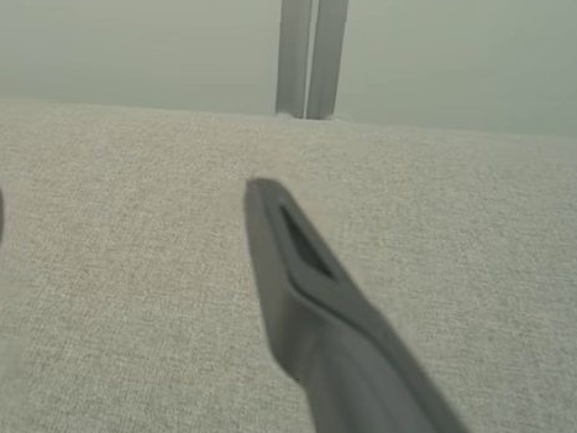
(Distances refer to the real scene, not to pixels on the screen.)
If I drew a straight line from the point at <110, 381> to the point at <535, 296>, how long would it be? Around 203 mm.
How big is the depth gap between the point at <509, 58> and the point at <110, 381>? It's 509 mm farther away.
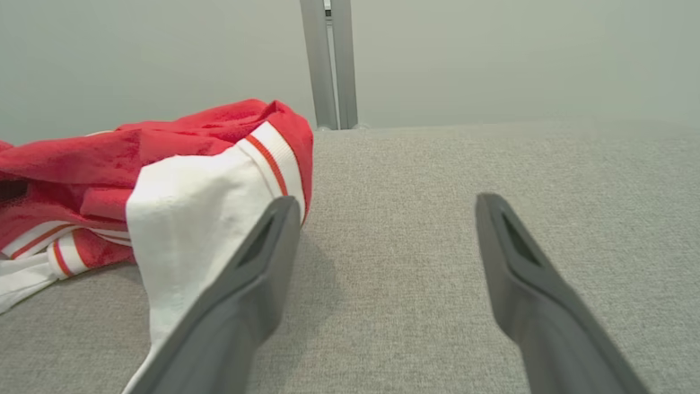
If I drew a straight line from the point at <218, 17> to the point at <529, 288>, how long would it be? Around 721 mm.
How big is the depth gap between the point at <99, 251> and the point at <529, 288>? It's 209 mm farther away.
